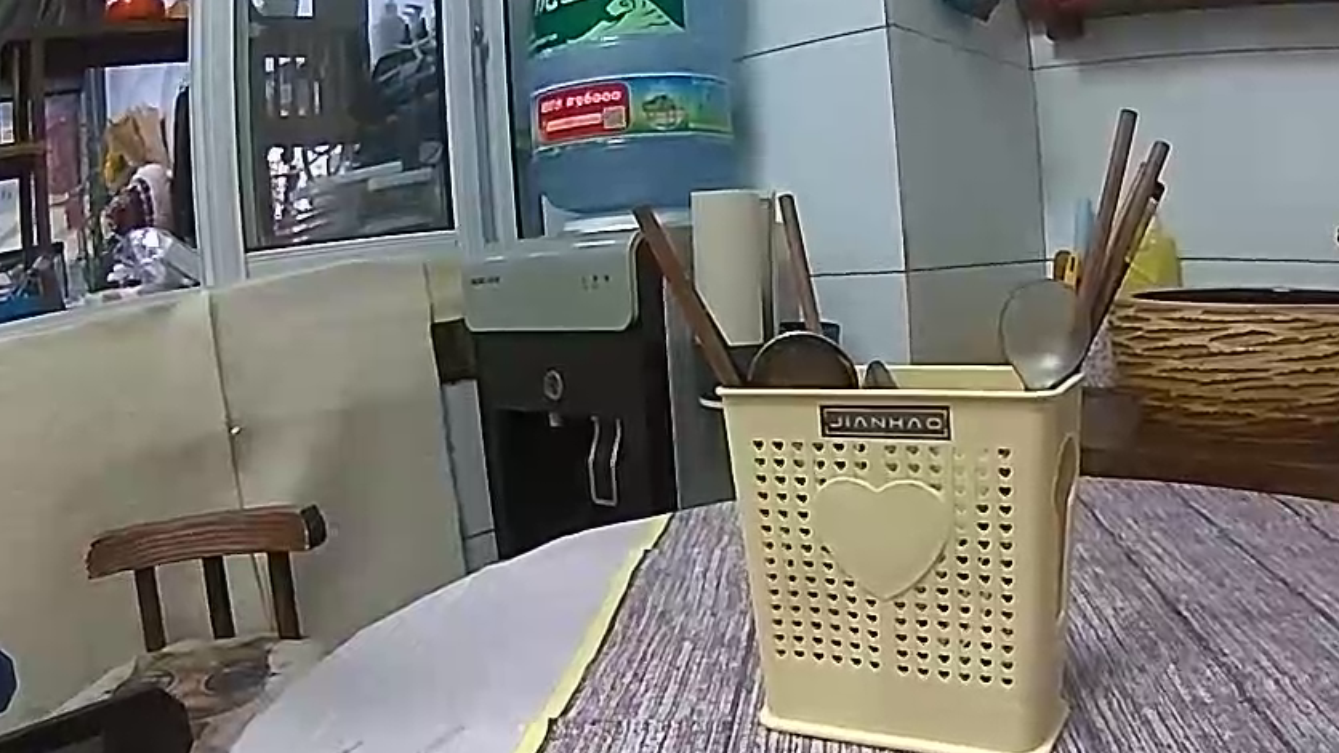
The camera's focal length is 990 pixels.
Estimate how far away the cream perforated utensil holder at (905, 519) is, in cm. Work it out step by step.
True size ≈ 13.3 cm
Edge pixels: (747, 564), (1064, 564)
Size in pixels = 1064 − 747 = 317 px
Depth = focal length × true size / size in pixels = 990 × 13.3 / 317 = 41.5 cm
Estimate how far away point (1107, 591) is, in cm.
56.9
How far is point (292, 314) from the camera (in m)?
1.027
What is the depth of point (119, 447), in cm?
87.1
